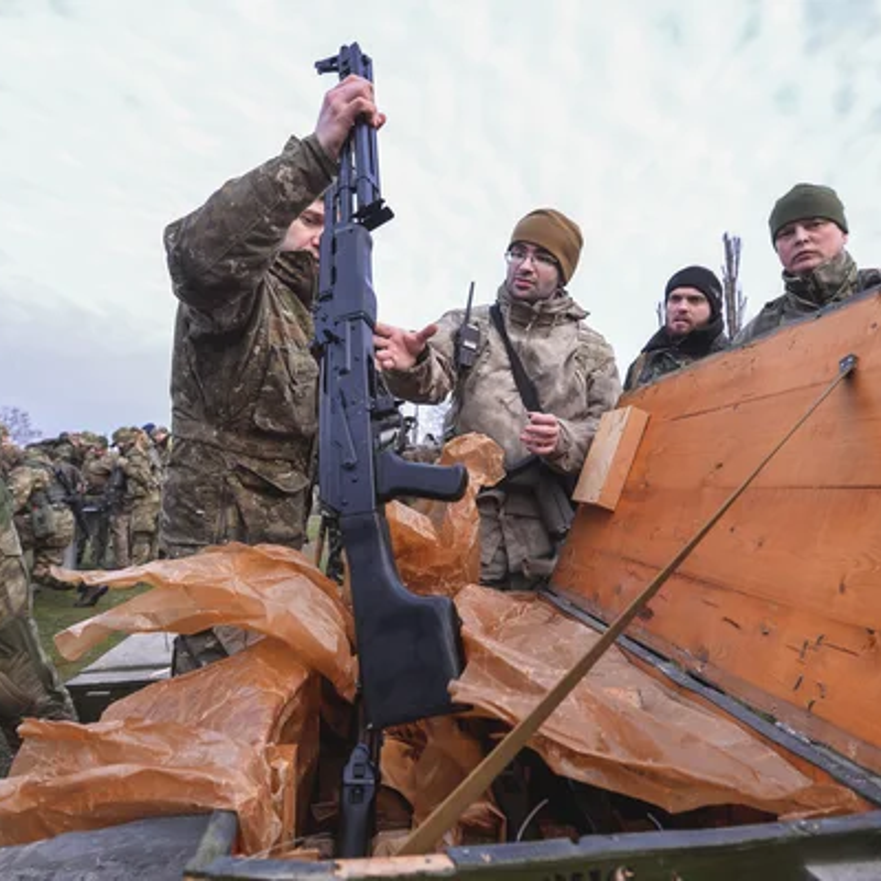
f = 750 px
point-to-point distance the man holding rifle located at <249, 351>–the wooden crate lid located at <866, 505>	1.17 m.
farther from camera (the wooden crate lid located at <866, 505> vs the man wearing glasses located at <503, 399>)	The man wearing glasses.
measured depth of the man holding rifle located at <249, 351>	1.56 m.
distance camera to point <27, 699>	1.78 m.
point <230, 441> z-depth	1.63 m.
depth of point <829, 269>	1.75 m.
lens-to-point <194, 360> distance	1.59 m.
